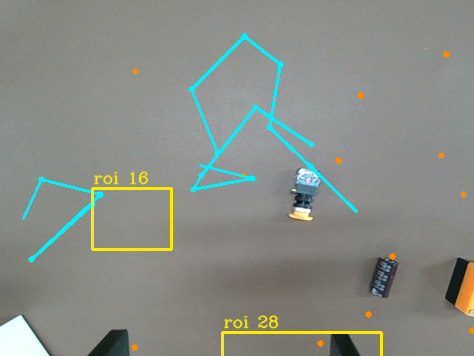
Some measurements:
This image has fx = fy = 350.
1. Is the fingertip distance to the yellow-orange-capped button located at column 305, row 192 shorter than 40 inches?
yes
